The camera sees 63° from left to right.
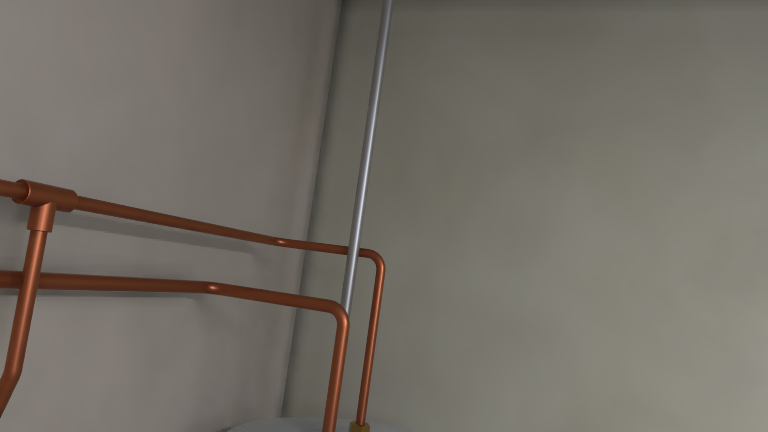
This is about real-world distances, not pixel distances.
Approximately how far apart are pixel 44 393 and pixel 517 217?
98.6 cm

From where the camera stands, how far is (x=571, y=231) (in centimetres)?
139.3

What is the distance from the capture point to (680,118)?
135.6 cm

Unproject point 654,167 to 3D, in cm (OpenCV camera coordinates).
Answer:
(58.2, -10.4, 135.9)

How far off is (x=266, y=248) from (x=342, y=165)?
1.033ft

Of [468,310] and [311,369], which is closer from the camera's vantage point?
[468,310]

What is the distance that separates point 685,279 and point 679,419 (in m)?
0.284

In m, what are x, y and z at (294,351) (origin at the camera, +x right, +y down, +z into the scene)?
(-0.220, 0.333, 1.551)

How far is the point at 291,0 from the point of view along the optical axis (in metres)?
1.380

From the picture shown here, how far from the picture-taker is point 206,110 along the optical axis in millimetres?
1125

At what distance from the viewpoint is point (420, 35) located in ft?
5.116

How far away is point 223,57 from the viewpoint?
3.799ft

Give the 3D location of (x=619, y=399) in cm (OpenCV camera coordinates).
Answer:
(49.3, 38.4, 132.1)

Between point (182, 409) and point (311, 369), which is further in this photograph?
point (311, 369)

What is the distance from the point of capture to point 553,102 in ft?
4.727

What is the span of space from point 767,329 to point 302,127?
1077 millimetres

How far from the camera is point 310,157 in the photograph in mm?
1552

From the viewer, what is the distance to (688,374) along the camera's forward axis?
1.288m

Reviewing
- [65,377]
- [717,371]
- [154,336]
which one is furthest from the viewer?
[717,371]

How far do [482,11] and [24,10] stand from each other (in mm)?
1043

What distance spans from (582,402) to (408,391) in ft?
1.255

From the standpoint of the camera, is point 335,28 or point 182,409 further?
point 335,28

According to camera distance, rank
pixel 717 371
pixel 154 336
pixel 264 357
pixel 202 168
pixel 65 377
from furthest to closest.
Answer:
1. pixel 264 357
2. pixel 717 371
3. pixel 202 168
4. pixel 154 336
5. pixel 65 377
